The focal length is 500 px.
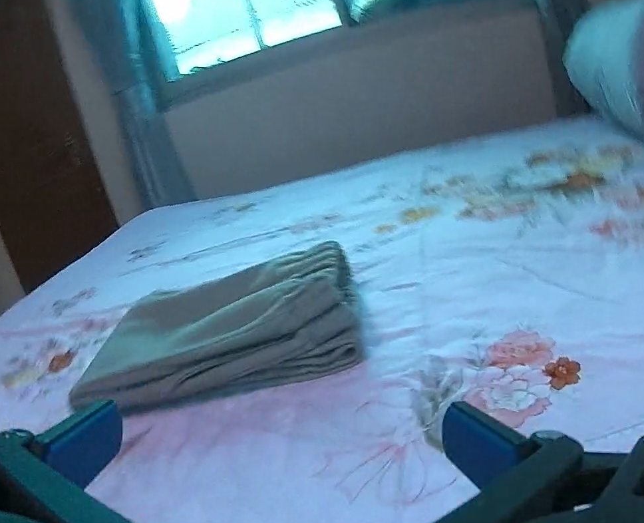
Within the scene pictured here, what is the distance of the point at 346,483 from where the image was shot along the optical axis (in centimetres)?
30.7

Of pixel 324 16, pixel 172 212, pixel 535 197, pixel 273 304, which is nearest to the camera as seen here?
pixel 273 304

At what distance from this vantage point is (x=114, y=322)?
2.431ft

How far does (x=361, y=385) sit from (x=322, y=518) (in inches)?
5.68

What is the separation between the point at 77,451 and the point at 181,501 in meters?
0.26

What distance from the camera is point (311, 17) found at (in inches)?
72.23

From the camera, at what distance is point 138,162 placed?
1873 millimetres

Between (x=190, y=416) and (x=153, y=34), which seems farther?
(x=153, y=34)

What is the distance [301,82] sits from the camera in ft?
5.89

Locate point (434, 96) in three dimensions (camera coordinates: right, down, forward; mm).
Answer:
(413, -604, 1722)

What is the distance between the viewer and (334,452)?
34.1cm

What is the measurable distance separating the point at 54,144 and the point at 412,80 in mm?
1620

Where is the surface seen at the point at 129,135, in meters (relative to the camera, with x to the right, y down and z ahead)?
(-0.765, -0.516, 1.851)

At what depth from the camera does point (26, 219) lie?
2231 mm

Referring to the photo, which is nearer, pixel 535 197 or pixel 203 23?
pixel 535 197

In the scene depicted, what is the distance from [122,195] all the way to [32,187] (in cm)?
55.5

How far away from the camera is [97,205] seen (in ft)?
6.97

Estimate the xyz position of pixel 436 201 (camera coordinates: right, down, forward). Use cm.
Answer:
(20.1, -10.7, 85.9)

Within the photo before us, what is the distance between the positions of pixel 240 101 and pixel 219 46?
31.6cm

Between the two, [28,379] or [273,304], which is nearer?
[273,304]

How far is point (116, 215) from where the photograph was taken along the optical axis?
2.13m

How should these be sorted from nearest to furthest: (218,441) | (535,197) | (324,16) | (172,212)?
(218,441)
(535,197)
(172,212)
(324,16)

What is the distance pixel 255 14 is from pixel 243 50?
0.16 metres
